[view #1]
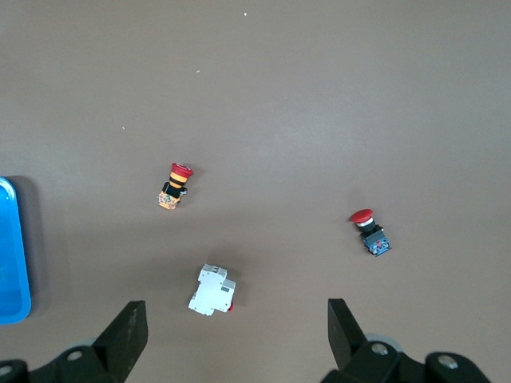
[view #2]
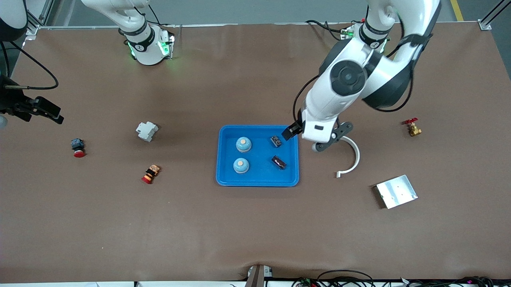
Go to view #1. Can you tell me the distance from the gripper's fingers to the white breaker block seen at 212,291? 39 cm
